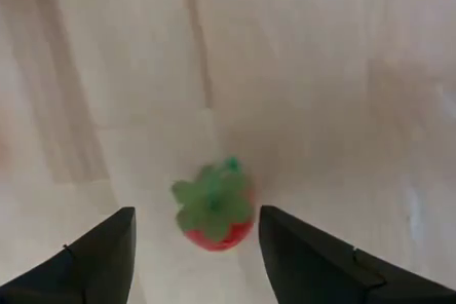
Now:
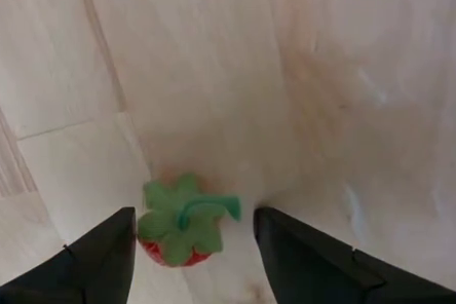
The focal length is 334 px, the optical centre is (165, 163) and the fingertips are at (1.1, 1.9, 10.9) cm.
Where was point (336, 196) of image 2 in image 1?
[397, 199]
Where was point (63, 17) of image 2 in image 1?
[166, 17]
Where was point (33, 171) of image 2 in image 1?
[108, 159]
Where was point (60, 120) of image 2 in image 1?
[145, 112]
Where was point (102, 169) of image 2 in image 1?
[177, 161]
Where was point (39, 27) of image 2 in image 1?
[140, 24]
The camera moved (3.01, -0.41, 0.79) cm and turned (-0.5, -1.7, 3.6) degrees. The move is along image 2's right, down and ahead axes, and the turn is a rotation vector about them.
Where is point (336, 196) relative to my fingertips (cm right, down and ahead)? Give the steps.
Match in image 1: (397, 199)
Lens distortion: small
Corrected for the turn = (397, 199) rotated by (0.5, 1.7, -3.6) degrees = (414, 182)
Shift in x = 414 − 336 = 78 px
Pixels from centre = 414 − 165 = 249 px
Depth = (focal length × move right − pixels from centre × move ahead) / shift = (334 × 3.01 − 249 × 0.79) / 78 = (1005.34 − 196.71) / 78 = 808.63 / 78 = 10.4 cm
Right of the camera = (x − centre x) × depth / focal length = (336 − 165) × 10.4 / 334 = 5.3 cm
Down from the camera = (y − centre y) × depth / focal length = (196 − 163) × 10.4 / 334 = 1.0 cm
From the fingertips = (right, down, depth) − fingertips = (5.3, 1.0, 10.4) − (1.1, 1.9, 10.9) = (4.2, -0.9, -0.5) cm
Between the fingers? maybe
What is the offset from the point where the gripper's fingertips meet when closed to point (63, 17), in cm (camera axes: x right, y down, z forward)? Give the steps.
Match in image 1: (166, 17)
Lens distortion: small
Corrected for the turn = (166, 17) rotated by (0.5, 1.7, -3.6) degrees = (167, 13)
Shift in x = 167 − 63 = 104 px
Pixels from centre = 167 − 165 = 2 px
Depth = (focal length × move right − pixels from centre × move ahead) / shift = (334 × 3.01 − 2 × 0.79) / 104 = (1005.34 − 1.58) / 104 = 1003.76 / 104 = 9.7 cm
Right of the camera = (x − centre x) × depth / focal length = (63 − 165) × 9.7 / 334 = -3.0 cm
Down from the camera = (y − centre y) × depth / focal length = (17 − 163) × 9.7 / 334 = -4.2 cm
From the fingertips = (right, down, depth) − fingertips = (-3.0, -4.2, 9.7) − (1.1, 1.9, 10.9) = (-4.1, -6.1, -1.2) cm
Between the fingers? no
